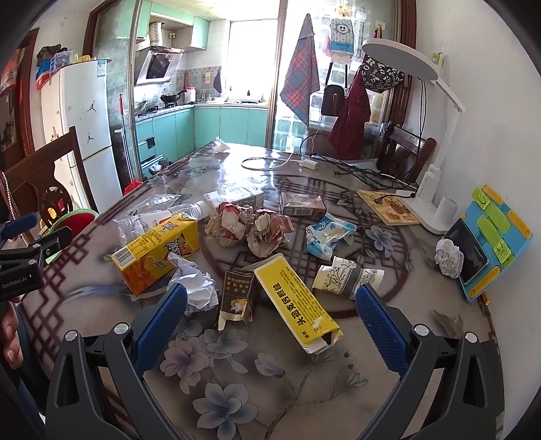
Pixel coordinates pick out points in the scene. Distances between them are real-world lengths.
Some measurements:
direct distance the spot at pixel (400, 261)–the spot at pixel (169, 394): 41.5 centimetres
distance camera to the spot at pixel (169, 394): 14.5 centimetres
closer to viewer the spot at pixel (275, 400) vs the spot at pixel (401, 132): the spot at pixel (275, 400)
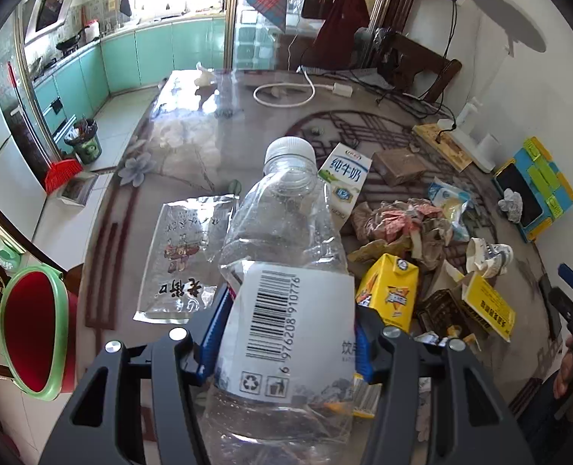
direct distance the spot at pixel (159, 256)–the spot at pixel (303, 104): 38.0 centimetres
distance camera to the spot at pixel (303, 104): 41.1 centimetres
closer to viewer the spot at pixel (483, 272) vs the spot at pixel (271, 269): the spot at pixel (271, 269)
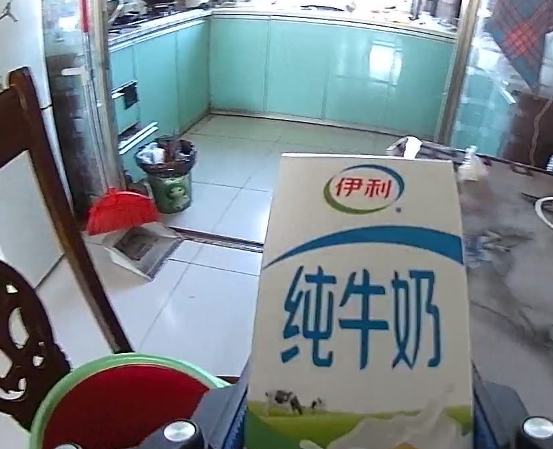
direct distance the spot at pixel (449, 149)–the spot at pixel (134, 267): 123.9 centimetres
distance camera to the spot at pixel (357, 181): 10.8 centimetres
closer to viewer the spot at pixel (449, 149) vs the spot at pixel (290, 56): the spot at pixel (449, 149)
